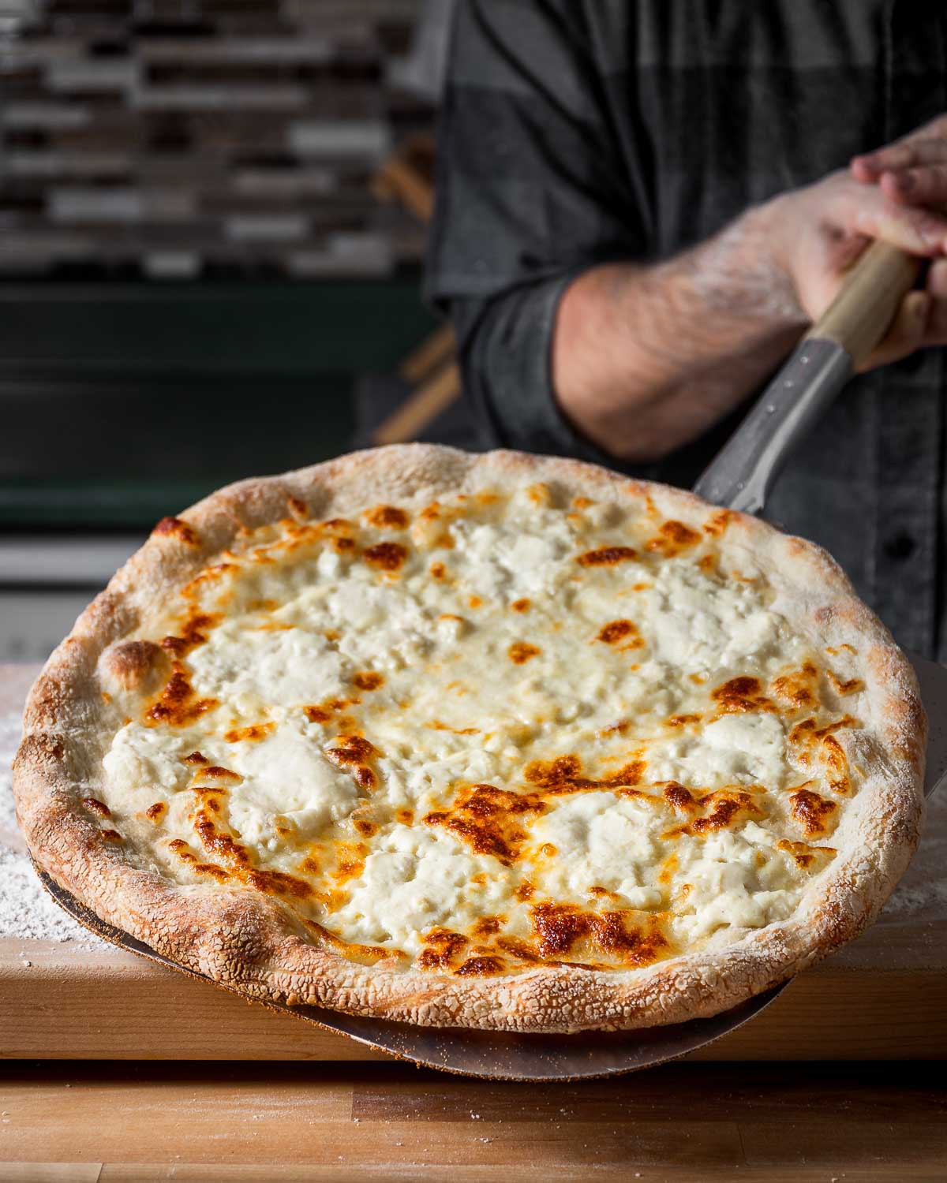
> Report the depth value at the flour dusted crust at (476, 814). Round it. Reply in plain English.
91 cm.
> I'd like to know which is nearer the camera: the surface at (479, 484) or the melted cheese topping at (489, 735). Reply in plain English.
The melted cheese topping at (489, 735) is closer to the camera.
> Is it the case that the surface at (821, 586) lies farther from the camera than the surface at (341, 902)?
yes
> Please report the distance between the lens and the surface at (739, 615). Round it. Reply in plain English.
103 cm, roughly.
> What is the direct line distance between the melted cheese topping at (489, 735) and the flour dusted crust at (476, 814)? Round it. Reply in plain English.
Somewhere around 6 cm.
